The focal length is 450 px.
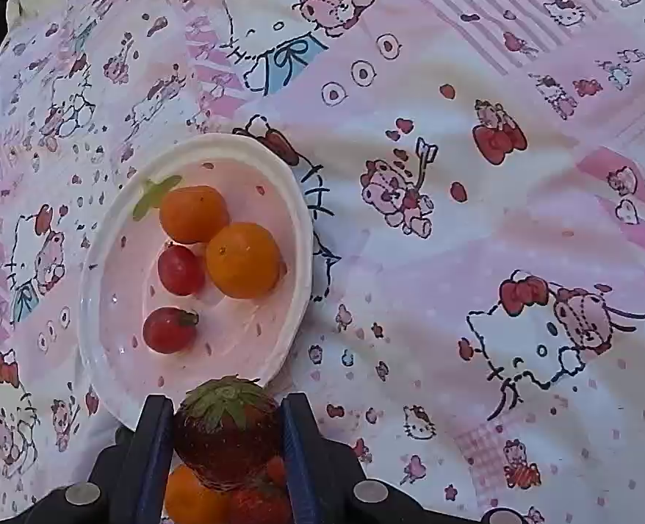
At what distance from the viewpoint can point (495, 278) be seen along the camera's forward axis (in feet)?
0.617

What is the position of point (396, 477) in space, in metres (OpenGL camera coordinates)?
(0.037, -0.094, -0.185)

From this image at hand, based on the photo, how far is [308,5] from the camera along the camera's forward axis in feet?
0.906

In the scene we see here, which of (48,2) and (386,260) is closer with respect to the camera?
(386,260)

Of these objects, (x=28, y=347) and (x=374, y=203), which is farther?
(x=28, y=347)

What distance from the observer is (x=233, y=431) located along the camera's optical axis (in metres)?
0.105

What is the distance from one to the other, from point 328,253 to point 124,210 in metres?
0.171

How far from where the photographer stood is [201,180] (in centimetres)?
30.3

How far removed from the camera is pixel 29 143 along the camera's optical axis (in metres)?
0.440

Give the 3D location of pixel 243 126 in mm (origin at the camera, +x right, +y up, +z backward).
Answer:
(-47, 85, -271)

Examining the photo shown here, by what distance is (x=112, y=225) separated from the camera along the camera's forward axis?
31.9 cm

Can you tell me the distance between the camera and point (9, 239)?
404mm

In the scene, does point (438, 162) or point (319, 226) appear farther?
point (319, 226)

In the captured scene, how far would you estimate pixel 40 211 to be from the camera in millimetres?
394

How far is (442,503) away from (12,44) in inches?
33.67

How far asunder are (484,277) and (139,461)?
15.9 cm

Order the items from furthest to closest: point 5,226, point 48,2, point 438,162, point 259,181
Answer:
point 48,2, point 5,226, point 259,181, point 438,162

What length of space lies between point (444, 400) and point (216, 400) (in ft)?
0.356

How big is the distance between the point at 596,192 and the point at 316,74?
0.172 m

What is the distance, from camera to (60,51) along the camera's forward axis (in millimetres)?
504

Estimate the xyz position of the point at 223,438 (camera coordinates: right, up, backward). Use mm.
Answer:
(-23, -44, -105)

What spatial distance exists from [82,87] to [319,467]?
1.607 feet

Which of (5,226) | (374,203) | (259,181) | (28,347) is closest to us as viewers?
(374,203)
